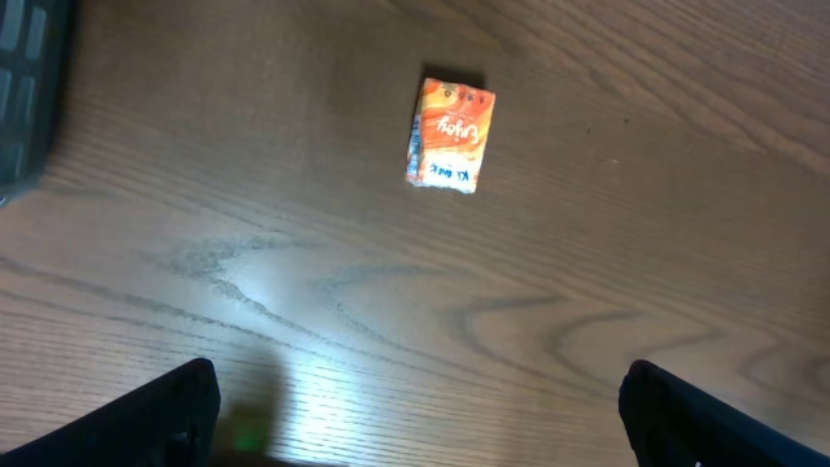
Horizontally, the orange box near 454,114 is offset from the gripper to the right.
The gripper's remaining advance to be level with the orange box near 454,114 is 23.3 centimeters.
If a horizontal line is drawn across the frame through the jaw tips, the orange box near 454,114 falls above it.
